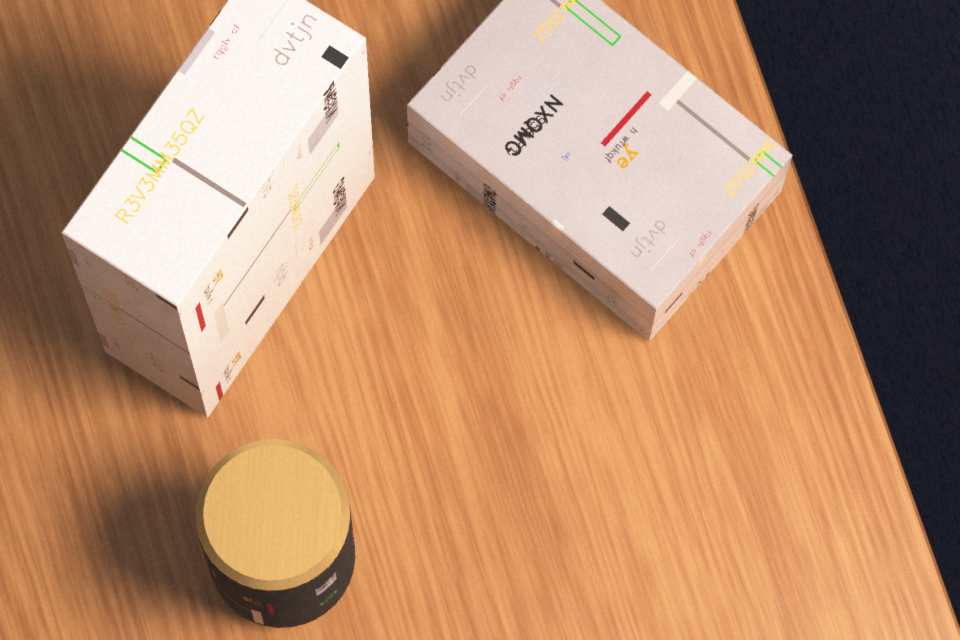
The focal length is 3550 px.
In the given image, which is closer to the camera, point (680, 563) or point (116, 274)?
point (116, 274)

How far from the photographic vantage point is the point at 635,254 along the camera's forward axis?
178.0cm

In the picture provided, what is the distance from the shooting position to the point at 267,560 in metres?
1.692

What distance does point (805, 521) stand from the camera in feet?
5.944

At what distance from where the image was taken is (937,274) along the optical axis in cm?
231.1

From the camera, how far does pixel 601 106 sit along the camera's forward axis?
5.907ft

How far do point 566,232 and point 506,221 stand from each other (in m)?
0.070

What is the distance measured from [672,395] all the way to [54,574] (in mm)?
328

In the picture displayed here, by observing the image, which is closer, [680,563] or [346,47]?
[346,47]

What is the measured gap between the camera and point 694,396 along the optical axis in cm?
182.8

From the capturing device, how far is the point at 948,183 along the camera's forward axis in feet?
7.230

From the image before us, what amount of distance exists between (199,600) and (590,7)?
361 millimetres

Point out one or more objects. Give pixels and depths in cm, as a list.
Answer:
- box (598, 151): 179.4 cm

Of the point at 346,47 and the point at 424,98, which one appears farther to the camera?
the point at 424,98

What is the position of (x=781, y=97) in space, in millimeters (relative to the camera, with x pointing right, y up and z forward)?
(225, 166, 2650)

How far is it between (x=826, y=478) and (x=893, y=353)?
720 mm

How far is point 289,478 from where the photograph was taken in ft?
5.585

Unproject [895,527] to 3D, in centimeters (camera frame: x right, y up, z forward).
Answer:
(21.2, -10.6, 181.1)
